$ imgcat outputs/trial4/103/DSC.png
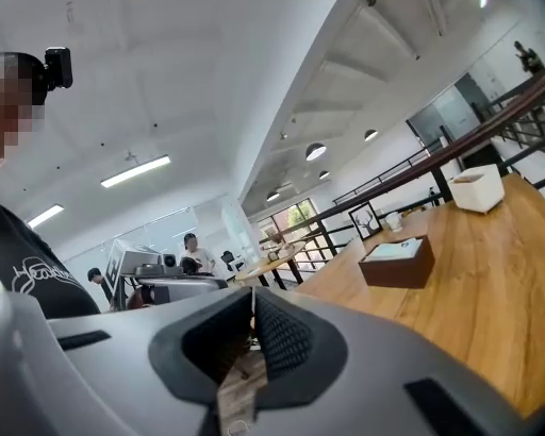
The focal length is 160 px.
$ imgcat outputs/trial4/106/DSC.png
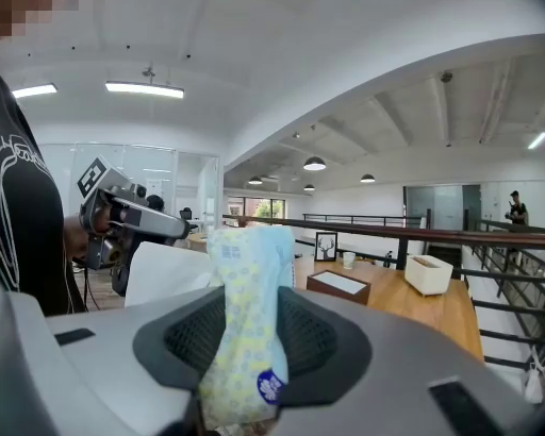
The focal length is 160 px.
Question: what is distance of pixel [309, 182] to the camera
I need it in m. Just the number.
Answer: 7.12

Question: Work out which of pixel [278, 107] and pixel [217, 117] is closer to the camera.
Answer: pixel [278, 107]

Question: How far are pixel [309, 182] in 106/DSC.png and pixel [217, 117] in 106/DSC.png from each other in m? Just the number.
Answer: 4.88

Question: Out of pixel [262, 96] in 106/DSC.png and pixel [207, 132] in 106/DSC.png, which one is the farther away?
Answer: pixel [207, 132] in 106/DSC.png

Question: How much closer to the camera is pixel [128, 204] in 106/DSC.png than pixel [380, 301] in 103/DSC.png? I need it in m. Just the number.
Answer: 0.26

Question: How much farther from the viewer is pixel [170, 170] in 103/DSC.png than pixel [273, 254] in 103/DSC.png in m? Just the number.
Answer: 1.36

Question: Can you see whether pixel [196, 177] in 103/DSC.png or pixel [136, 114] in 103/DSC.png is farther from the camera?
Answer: pixel [196, 177] in 103/DSC.png

